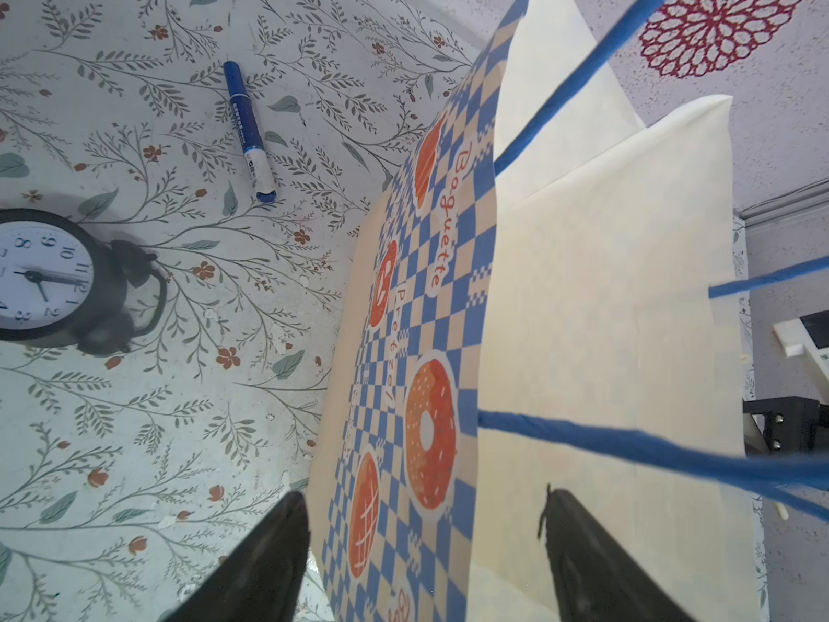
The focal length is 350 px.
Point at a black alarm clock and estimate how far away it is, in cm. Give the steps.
Location: (44, 281)
Endpoints: (49, 346), (67, 220)
Apparent size = sqrt((67 - 49)**2 + (346 - 220)**2) = 127 px
True size ~ 8.4 cm
Distance = focal length * true size / apparent size = 350 * 8.4 / 127 = 23.1 cm
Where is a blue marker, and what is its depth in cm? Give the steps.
Location: (264, 184)
Endpoints: (228, 61), (269, 203)
Apparent size = sqrt((269 - 228)**2 + (203 - 61)**2) = 148 px
True size ~ 13.4 cm
Distance = focal length * true size / apparent size = 350 * 13.4 / 148 = 31.7 cm
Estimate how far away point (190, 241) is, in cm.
31.2
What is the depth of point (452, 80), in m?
0.466
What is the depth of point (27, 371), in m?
0.255
